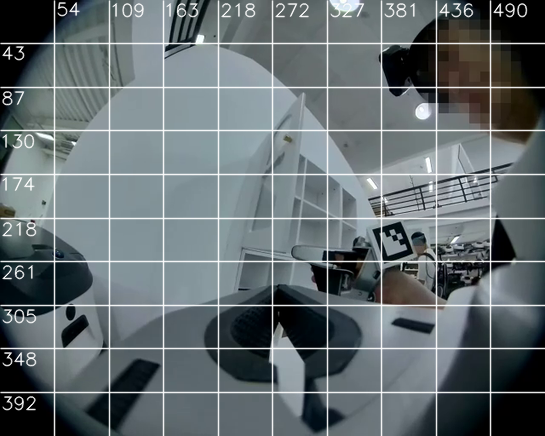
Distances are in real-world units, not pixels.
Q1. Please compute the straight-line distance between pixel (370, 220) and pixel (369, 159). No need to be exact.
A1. 4131 mm

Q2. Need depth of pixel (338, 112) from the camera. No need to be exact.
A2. 3430 mm

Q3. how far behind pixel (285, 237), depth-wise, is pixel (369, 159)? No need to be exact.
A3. 4042 mm

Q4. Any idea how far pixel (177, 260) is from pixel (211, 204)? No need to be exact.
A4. 346 mm

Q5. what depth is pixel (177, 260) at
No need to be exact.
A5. 539 mm

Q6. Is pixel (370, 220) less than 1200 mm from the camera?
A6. no

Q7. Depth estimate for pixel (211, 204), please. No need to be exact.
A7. 670 mm

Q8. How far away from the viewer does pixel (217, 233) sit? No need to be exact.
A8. 665 mm

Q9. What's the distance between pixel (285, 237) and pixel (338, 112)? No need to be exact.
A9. 5364 mm

